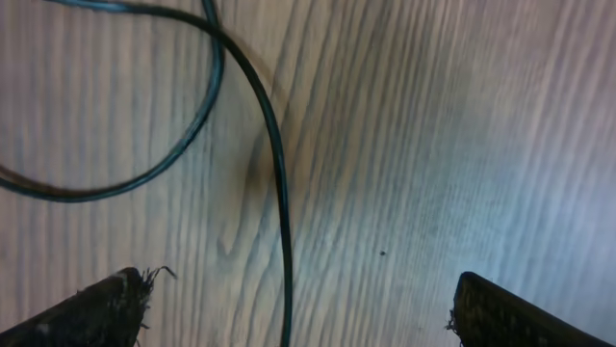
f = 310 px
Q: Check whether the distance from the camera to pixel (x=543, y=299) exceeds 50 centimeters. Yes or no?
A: No.
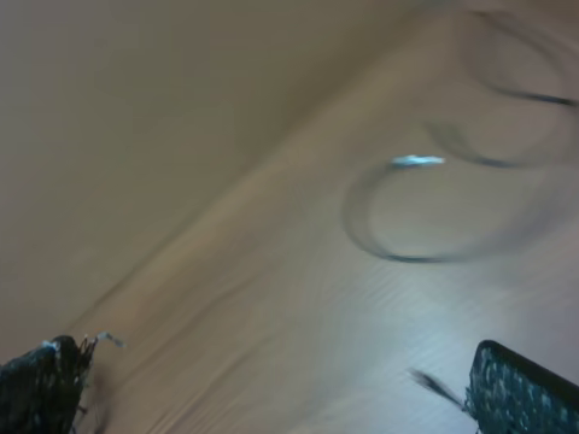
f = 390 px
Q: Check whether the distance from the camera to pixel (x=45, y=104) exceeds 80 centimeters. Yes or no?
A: No.
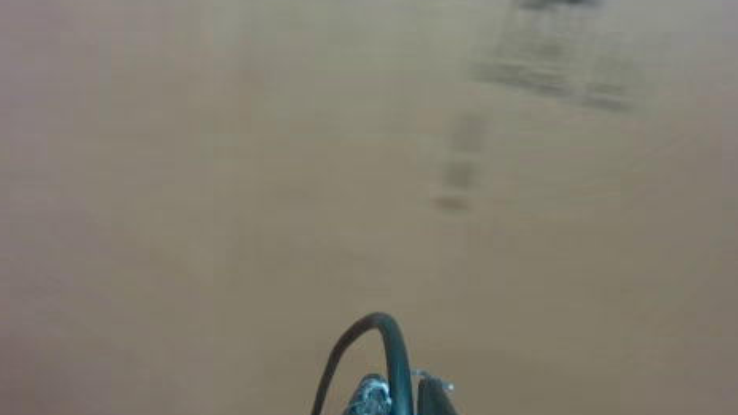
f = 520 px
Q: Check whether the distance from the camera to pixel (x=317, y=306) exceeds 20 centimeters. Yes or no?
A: Yes.
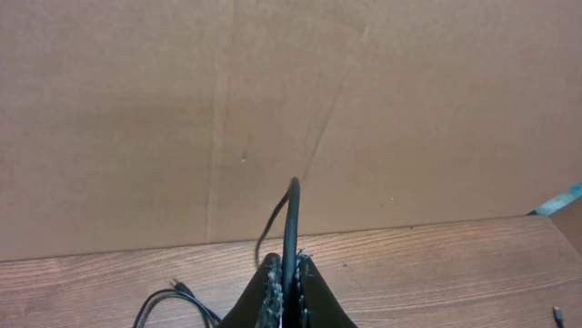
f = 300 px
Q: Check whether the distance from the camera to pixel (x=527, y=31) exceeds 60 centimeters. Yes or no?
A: No.
